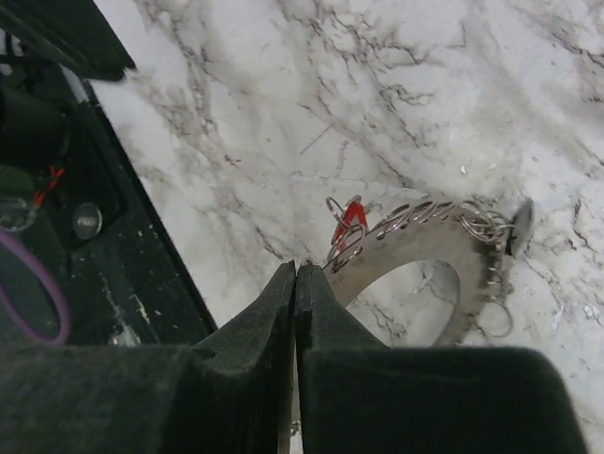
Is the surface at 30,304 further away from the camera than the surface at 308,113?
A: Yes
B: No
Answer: A
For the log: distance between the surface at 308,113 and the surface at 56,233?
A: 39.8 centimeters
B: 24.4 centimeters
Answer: B
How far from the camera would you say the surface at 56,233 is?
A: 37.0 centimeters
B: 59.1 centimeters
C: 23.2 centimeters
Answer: A
